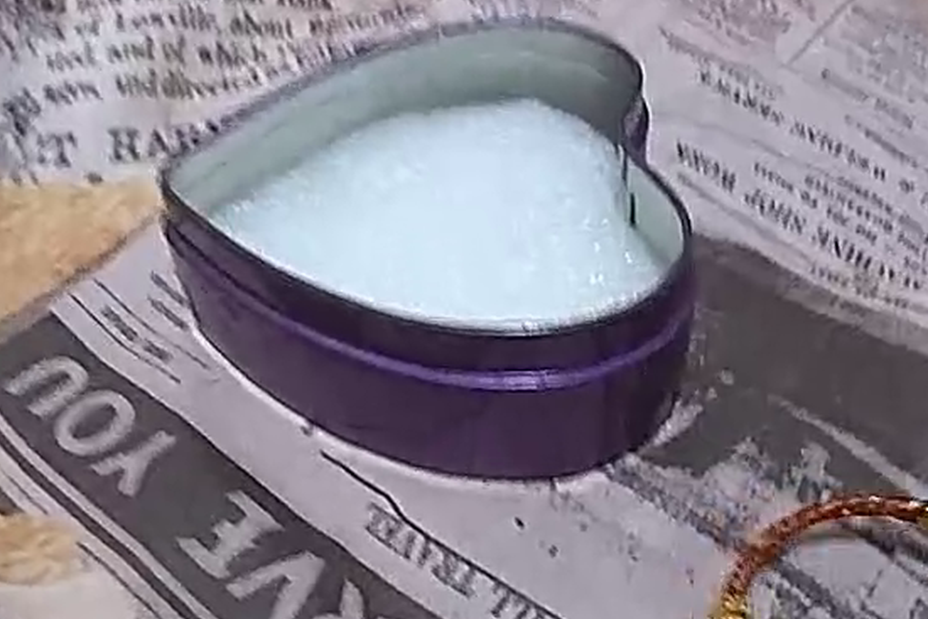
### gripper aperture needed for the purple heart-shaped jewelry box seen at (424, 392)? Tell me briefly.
It's about 90 mm across.

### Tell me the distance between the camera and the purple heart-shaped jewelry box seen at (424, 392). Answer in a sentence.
The camera is 167 mm from the purple heart-shaped jewelry box seen at (424, 392).

